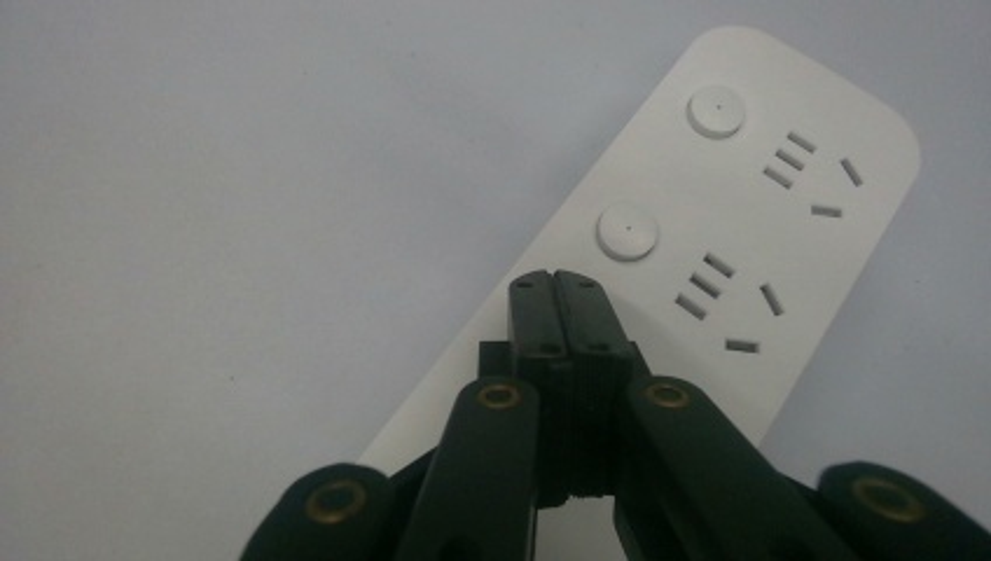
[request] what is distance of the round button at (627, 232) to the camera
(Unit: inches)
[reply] 4.6 in.
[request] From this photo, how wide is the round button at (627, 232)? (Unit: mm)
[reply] 14 mm.
